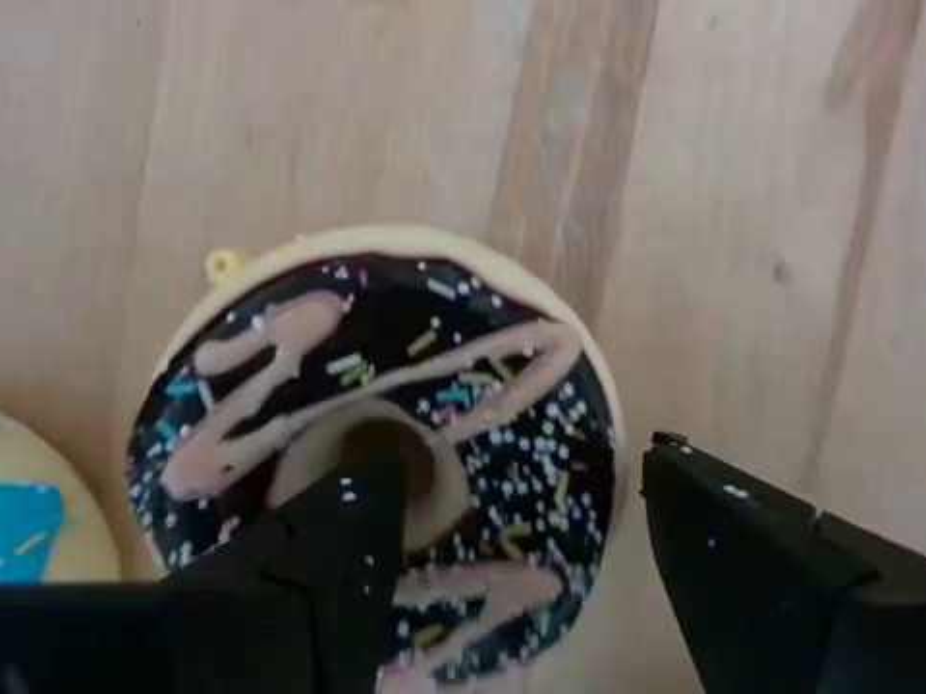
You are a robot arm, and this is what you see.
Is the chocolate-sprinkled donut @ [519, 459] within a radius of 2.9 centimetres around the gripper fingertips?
Yes.
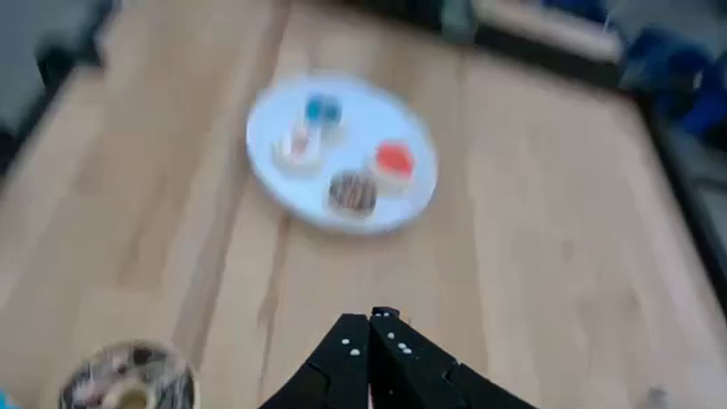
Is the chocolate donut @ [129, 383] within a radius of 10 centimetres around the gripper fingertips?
No.
